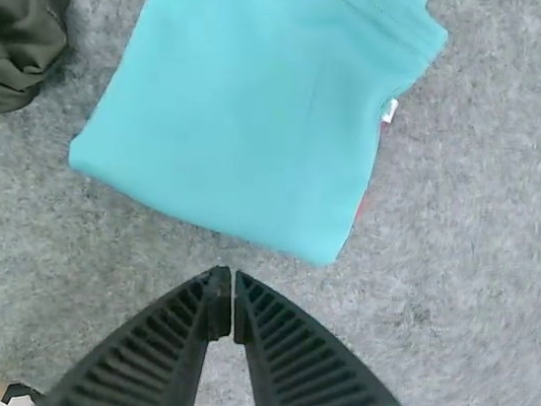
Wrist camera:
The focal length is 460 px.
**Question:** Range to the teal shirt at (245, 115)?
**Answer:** Looks like 0.230 m.

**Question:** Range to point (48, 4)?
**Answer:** Looks like 0.236 m.

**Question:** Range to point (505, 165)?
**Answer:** Looks like 0.332 m.

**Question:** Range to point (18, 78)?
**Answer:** Looks like 0.219 m.

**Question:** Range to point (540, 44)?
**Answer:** Looks like 0.324 m.

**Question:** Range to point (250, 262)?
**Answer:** Looks like 0.290 m.

